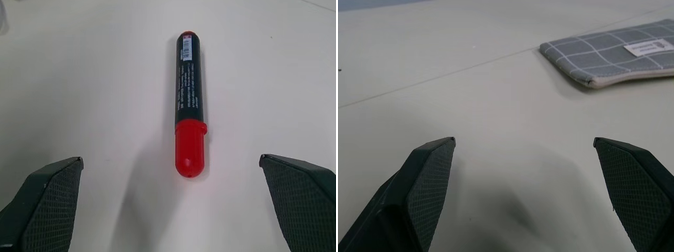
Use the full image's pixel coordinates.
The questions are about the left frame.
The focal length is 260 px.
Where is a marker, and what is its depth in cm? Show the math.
Position in the image: (189, 109)
Opposite edges: (175, 104), (203, 104)
Size in pixels = 203 - 175 = 28 px
Real size ≈ 1.6 cm
Distance = focal length · real size / size in pixels = 260 · 1.6 / 28 = 14.9 cm
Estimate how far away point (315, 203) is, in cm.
6.9
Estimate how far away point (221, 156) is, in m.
0.145
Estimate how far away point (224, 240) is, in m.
0.118
